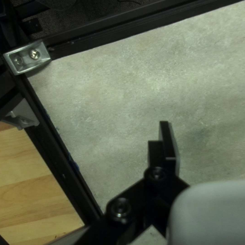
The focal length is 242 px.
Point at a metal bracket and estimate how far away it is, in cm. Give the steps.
Location: (28, 58)
Opposite edges: (8, 65), (47, 49)
Size in the image = √((47 - 8)² + (65 - 49)²) = 42 px
Actual size ≈ 3.5 cm
Depth = focal length × actual size / size in the image = 242 × 3.5 / 42 = 20.2 cm
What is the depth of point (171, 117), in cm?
25.6
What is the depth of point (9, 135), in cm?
26.3
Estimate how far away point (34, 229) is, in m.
0.345
